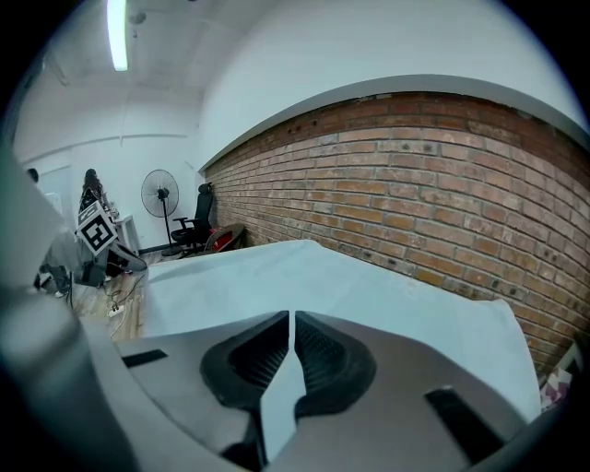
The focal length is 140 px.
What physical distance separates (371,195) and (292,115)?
617 millimetres

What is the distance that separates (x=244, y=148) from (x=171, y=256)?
6.763 ft

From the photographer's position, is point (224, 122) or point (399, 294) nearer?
point (399, 294)

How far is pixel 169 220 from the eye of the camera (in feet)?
6.64

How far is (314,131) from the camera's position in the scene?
624 mm

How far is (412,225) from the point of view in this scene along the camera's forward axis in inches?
16.95

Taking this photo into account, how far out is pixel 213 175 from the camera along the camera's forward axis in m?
1.84

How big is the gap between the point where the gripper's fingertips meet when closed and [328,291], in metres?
0.25

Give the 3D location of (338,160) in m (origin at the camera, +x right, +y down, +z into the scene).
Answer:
(0.208, -0.379, 0.583)

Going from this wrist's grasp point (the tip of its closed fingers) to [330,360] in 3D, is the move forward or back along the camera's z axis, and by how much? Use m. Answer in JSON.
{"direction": "back", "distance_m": 0.041}

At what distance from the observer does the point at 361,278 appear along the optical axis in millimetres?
378

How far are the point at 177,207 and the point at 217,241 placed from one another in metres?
1.50

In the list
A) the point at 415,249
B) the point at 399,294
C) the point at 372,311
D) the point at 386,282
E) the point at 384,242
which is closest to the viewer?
the point at 372,311

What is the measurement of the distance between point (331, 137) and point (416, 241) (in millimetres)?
595

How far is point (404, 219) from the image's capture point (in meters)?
0.45

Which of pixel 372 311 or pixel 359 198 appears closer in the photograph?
pixel 372 311

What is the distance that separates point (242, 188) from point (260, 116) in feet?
2.21

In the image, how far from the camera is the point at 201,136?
5.486ft

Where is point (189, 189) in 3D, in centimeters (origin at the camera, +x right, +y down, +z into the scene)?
(-191.0, -95.4, 210.7)

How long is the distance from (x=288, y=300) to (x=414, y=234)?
51.0cm

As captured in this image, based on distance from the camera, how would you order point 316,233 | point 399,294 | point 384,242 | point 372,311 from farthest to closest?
point 316,233
point 384,242
point 399,294
point 372,311

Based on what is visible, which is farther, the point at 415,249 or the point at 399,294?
the point at 415,249

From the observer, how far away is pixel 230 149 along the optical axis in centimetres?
118.5

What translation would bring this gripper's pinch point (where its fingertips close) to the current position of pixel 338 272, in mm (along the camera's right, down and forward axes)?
(144, 42, 306)

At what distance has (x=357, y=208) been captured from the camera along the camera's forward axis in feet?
1.88

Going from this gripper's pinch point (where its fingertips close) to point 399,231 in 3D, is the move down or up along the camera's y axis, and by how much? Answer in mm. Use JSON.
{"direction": "up", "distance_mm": 92}

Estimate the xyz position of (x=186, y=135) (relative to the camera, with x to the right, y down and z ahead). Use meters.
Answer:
(-1.917, -1.904, 1.753)
